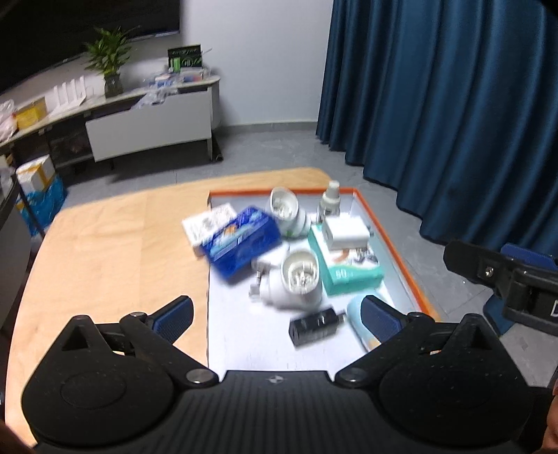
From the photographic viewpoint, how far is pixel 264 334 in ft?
0.84

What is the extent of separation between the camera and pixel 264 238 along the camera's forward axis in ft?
0.95

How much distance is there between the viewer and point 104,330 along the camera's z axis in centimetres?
8.1

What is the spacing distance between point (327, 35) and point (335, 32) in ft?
0.58

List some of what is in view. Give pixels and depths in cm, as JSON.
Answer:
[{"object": "white carton", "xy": [206, 225], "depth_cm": 33.2}]

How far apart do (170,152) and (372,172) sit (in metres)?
1.16

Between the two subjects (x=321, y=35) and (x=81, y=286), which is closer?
(x=81, y=286)

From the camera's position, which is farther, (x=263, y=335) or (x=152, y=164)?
(x=152, y=164)

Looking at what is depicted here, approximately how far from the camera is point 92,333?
71 millimetres

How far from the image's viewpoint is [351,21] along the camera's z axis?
3.234 feet

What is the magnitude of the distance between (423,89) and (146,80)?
1.41 metres

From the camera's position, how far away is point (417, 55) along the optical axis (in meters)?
0.78

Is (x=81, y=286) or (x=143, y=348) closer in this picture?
(x=143, y=348)

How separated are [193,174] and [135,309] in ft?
3.54

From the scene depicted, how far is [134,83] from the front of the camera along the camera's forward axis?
1.15m

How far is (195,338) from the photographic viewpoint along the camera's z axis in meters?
0.25

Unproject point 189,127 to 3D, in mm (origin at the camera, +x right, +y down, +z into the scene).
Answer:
(-407, -511, 1064)

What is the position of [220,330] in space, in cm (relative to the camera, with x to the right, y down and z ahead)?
(-6.1, 9.4, 25.5)
